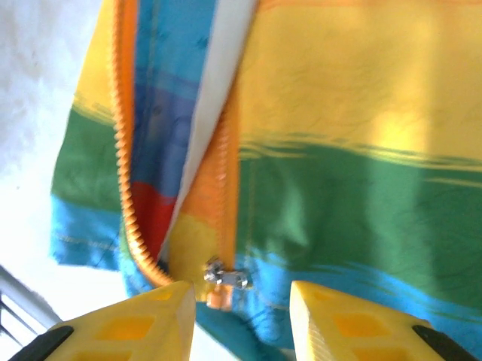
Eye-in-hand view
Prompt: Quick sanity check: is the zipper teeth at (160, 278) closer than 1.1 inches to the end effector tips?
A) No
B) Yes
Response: A

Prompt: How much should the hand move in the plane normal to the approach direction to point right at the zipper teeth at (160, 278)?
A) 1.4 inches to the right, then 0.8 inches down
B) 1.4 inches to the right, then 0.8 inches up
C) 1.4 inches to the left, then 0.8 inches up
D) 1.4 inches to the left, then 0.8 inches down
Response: D

